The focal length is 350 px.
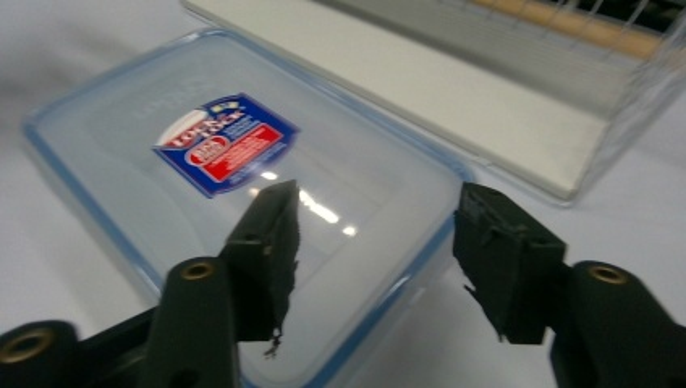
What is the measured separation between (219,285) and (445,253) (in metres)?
0.16

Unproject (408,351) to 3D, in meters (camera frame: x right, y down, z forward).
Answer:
(0.032, 0.077, 0.170)

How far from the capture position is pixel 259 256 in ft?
0.23

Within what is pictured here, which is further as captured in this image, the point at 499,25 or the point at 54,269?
the point at 499,25

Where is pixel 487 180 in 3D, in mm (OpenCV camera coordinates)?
(96, -9, 233)

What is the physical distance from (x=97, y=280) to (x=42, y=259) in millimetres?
37

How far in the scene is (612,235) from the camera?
8.26 inches

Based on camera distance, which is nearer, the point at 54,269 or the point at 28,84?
the point at 54,269

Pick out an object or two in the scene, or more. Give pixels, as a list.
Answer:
- lidded box (243,186)

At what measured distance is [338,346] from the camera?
16.9 cm

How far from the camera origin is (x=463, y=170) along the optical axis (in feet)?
0.76

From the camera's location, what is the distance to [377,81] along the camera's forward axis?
0.27m

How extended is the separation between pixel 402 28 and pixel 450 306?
0.820 ft

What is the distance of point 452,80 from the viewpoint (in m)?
0.28

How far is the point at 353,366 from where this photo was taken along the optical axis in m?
0.17

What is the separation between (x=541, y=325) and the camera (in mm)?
77

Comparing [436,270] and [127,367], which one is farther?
[436,270]

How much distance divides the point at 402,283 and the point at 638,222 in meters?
0.16
